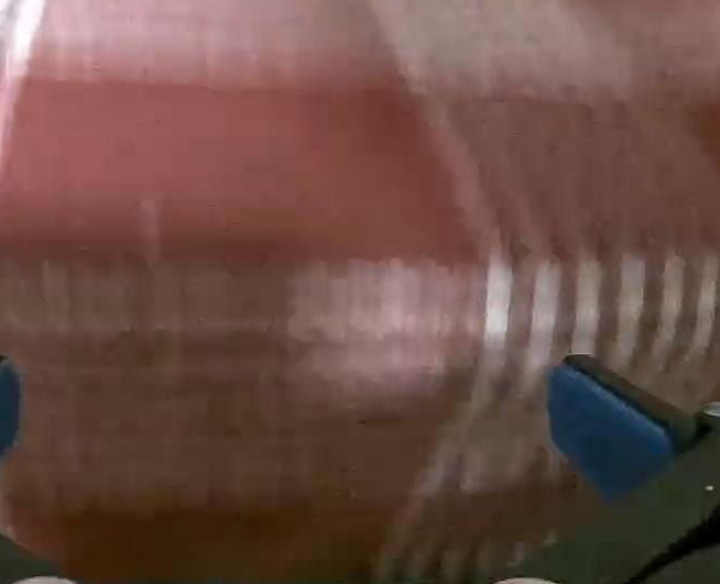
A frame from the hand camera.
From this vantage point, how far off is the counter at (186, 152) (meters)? 0.210 m
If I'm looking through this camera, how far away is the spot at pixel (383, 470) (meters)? 0.216 m
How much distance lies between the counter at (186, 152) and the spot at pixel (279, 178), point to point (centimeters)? 2.6 cm
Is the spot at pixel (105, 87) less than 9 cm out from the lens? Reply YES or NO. NO
